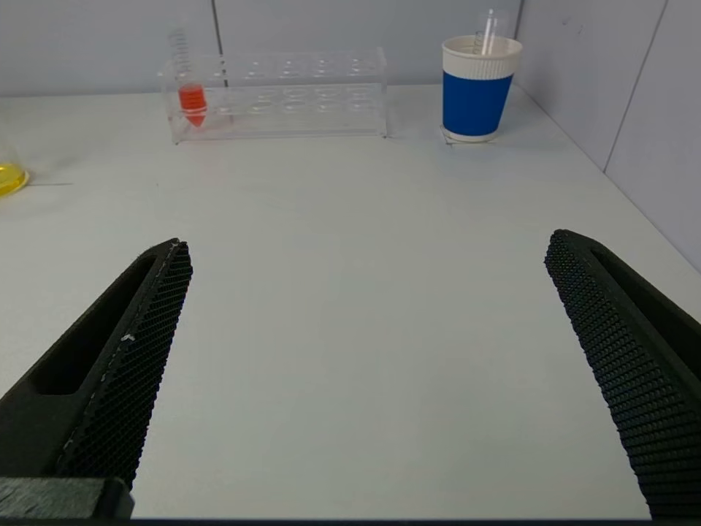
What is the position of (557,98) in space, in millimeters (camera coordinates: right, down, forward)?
(232, -185, 544)

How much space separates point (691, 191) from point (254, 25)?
0.530 meters

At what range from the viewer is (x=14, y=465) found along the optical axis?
0.064 m

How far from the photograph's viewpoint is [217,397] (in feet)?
0.835

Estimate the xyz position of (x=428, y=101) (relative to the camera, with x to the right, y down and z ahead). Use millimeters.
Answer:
(98, -205, 609)

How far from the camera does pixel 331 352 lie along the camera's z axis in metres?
0.281

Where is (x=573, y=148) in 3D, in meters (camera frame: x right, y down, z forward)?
(0.228, -0.117, 0.496)

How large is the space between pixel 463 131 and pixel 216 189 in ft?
0.849

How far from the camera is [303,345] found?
0.931ft

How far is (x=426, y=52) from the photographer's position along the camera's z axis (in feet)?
2.149

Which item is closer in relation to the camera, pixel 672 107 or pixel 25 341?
pixel 25 341

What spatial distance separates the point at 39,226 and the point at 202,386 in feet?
0.791

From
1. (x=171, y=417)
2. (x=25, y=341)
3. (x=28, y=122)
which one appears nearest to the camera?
(x=171, y=417)

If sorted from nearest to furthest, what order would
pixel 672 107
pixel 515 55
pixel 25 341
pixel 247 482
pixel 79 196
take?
1. pixel 247 482
2. pixel 25 341
3. pixel 672 107
4. pixel 79 196
5. pixel 515 55

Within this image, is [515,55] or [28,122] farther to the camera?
[28,122]

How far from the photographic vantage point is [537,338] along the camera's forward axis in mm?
289

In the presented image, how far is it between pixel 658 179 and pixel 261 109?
0.388 meters

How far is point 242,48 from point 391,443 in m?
0.580

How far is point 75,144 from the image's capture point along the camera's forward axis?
52.0 cm

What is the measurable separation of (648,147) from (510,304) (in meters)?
0.195

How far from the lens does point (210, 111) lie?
52.2cm

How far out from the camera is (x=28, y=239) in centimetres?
37.2

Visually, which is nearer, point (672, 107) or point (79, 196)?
point (672, 107)
